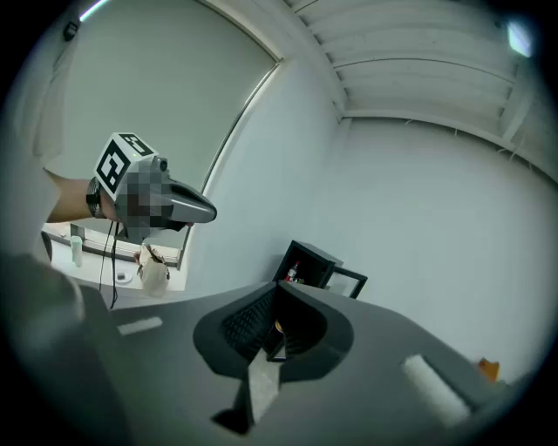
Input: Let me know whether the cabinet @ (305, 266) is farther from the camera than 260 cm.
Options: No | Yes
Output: No
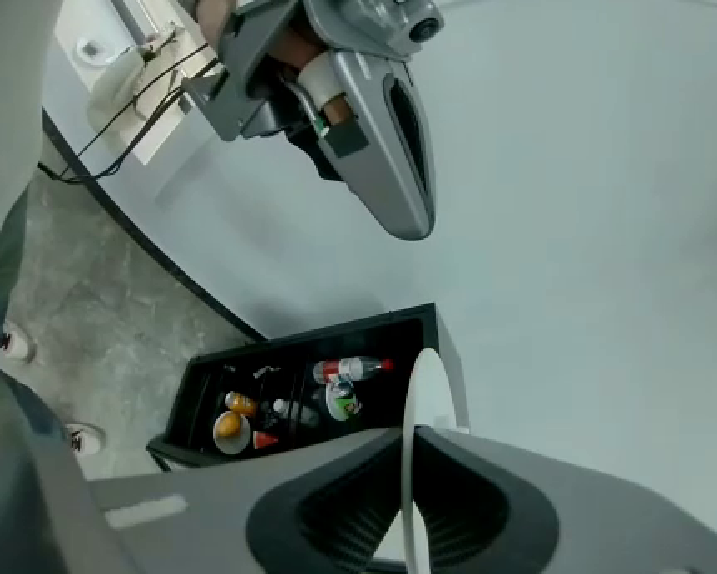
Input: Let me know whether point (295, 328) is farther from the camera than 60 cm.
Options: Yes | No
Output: Yes
